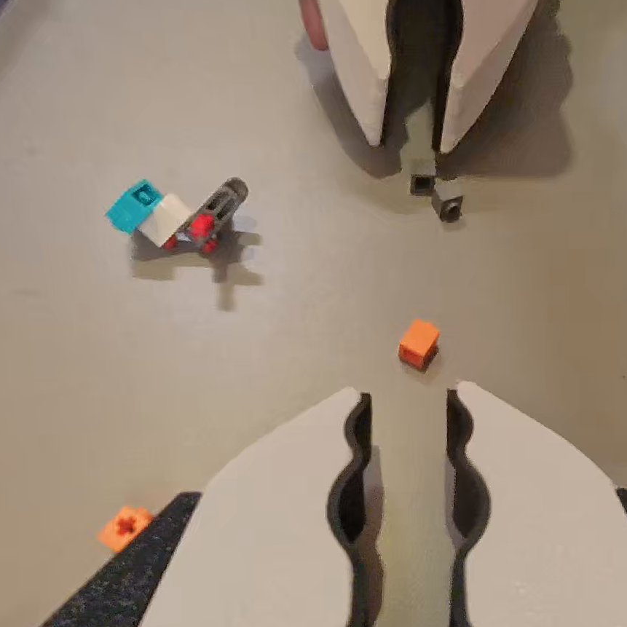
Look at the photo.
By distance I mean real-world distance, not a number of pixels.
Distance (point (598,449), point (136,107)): 0.190 m
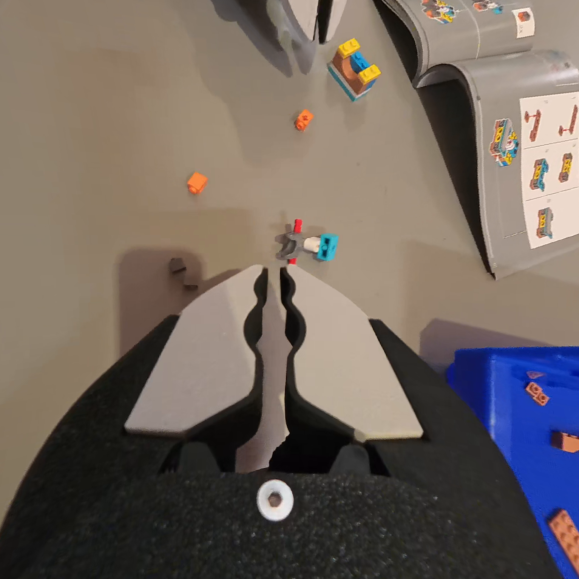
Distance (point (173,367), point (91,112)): 0.194 m
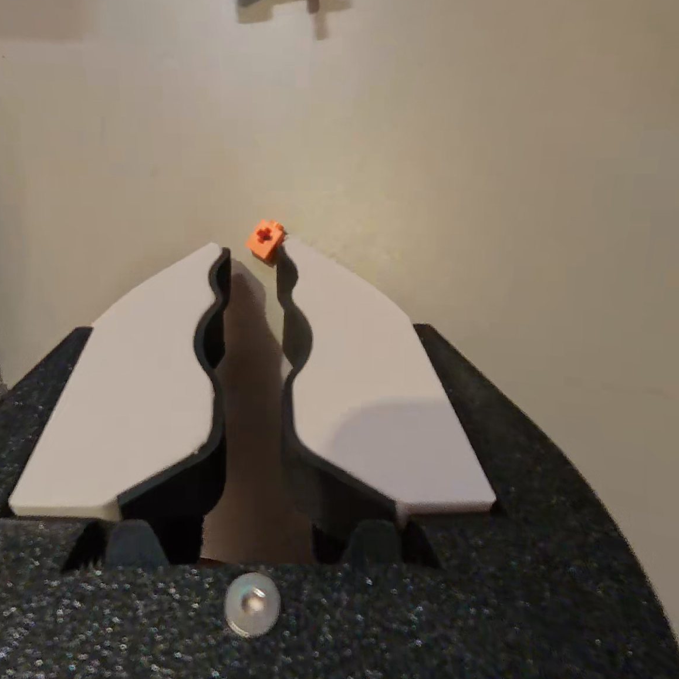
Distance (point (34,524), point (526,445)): 0.070 m
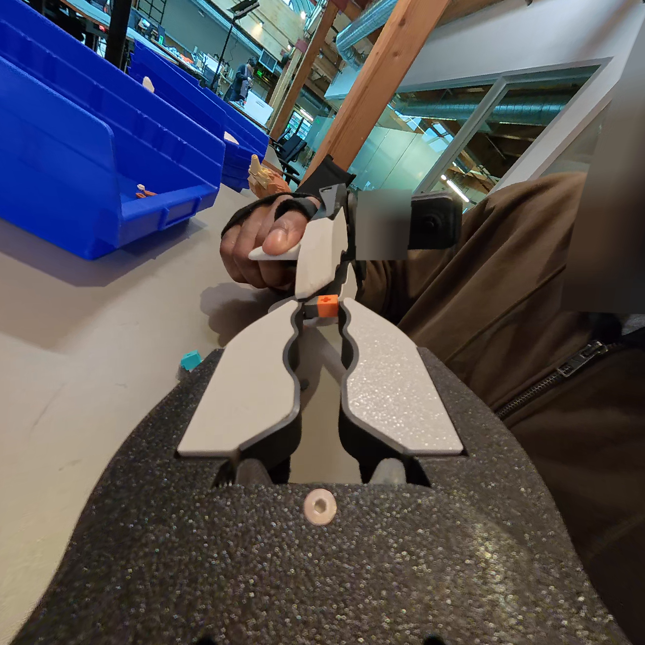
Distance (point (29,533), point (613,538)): 0.306 m
